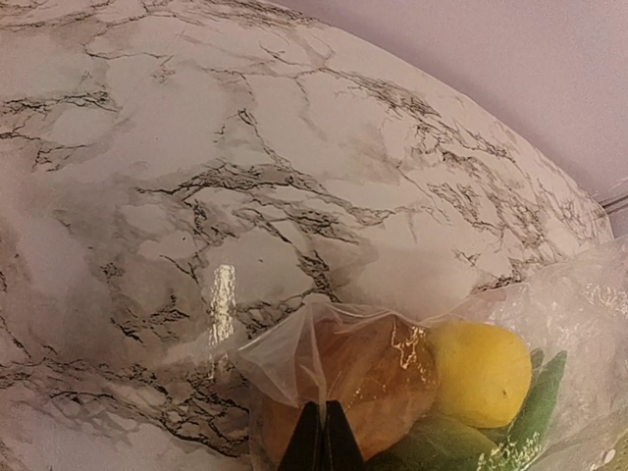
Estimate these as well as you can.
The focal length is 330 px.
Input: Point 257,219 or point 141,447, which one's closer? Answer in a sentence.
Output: The closer one is point 141,447.
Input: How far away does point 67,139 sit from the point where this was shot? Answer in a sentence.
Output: The depth is 5.2 in.
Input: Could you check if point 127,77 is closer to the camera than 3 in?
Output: No
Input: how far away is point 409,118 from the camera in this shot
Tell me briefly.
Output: 10.7 in.
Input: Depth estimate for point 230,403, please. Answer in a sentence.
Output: Point 230,403 sits about 5.4 in away.
